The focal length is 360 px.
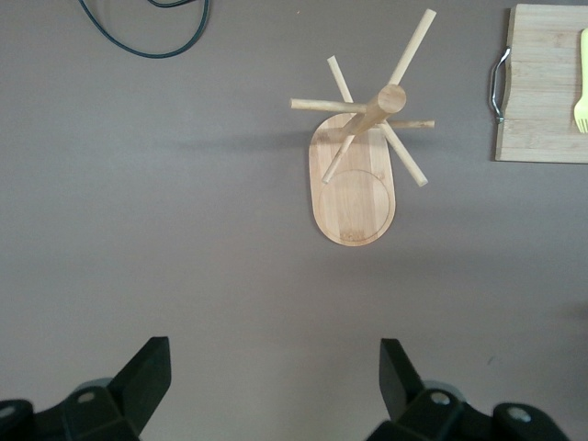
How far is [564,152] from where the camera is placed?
0.578 meters

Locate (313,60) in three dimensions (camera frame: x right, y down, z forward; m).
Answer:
(0.027, -0.264, 0.571)

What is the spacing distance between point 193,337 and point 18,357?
316 millimetres

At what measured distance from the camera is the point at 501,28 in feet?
1.855

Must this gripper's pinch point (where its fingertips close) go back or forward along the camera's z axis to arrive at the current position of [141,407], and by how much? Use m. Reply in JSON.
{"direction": "back", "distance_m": 0.040}

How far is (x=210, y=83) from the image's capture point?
574 mm

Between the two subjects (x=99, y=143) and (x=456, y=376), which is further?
(x=456, y=376)

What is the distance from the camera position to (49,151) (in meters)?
0.585

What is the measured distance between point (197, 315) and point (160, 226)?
6.66 inches

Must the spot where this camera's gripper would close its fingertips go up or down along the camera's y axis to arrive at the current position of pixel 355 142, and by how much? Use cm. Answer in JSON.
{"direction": "up", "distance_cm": 19.5}

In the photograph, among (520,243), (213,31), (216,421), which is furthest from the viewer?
(216,421)

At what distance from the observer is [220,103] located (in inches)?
22.76

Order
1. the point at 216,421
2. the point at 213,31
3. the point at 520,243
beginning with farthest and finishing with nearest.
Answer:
the point at 216,421, the point at 520,243, the point at 213,31

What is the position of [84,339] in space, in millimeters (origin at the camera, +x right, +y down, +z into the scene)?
(-380, 206, 631)

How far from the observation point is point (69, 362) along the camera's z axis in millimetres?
637

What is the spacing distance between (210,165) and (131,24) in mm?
252

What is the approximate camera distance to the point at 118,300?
0.622 meters

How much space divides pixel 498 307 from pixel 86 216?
73.4 centimetres

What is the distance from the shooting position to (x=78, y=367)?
63.8cm

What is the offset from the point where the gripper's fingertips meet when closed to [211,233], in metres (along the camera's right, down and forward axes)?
(-0.135, -0.046, 0.443)

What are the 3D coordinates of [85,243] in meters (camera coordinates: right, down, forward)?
(-0.362, 0.032, 0.607)

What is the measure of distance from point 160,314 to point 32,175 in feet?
1.035

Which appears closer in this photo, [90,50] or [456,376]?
[90,50]

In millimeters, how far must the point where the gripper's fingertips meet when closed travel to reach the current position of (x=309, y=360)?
511

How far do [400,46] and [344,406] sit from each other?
63.3 cm

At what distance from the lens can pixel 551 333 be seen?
63.7cm

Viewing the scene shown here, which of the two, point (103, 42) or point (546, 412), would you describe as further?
point (546, 412)
